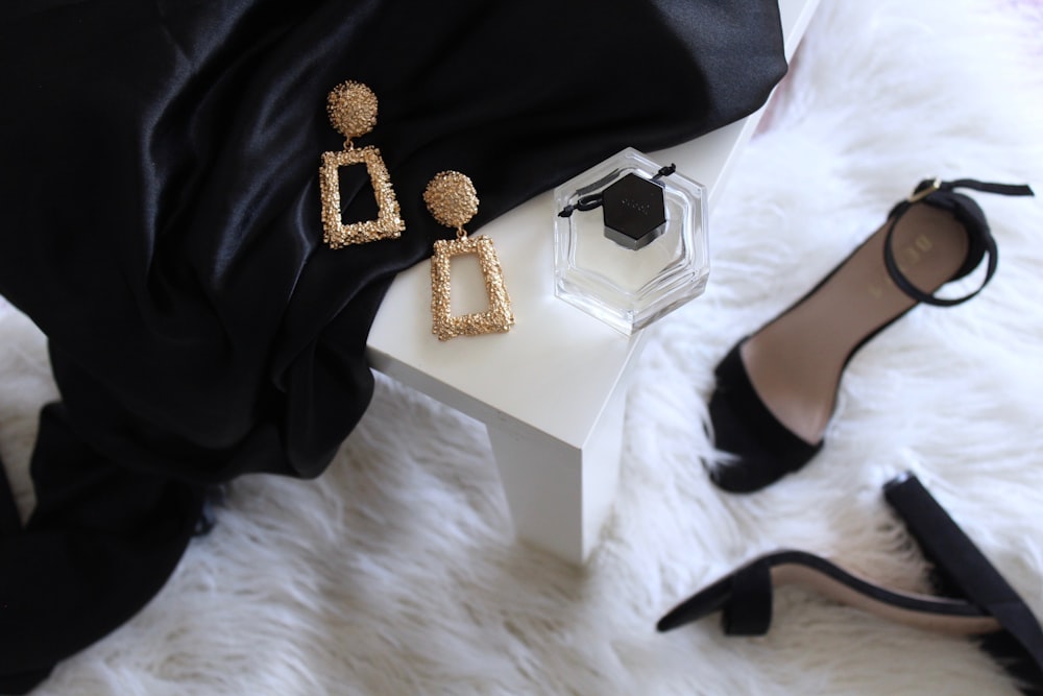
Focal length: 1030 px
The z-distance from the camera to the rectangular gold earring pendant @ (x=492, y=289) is 400 mm.
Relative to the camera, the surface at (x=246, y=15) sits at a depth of 411 mm.
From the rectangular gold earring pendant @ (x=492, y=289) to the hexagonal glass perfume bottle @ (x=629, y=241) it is 56 mm.
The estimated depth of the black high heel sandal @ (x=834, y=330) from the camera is 592 mm.
